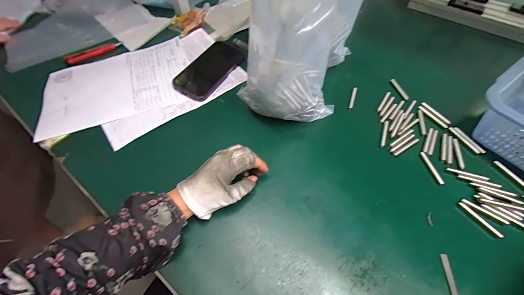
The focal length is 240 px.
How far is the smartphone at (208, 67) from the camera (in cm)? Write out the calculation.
Edges: (184, 95), (233, 46)
Actual size parallel to the image plane ≈ 14.4 cm
Apparent size = √((233 - 184)² + (95 - 46)²) = 69 px
Distance = focal length · actual size / apparent size = 240 · 14.4 / 69 = 50.1 cm
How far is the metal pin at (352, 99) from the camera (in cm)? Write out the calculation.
Edges: (355, 87), (350, 109)
Actual size parallel to the image plane ≈ 4.5 cm
Apparent size = √((355 - 350)² + (109 - 87)²) = 23 px
Distance = focal length · actual size / apparent size = 240 · 4.5 / 23 = 47.0 cm
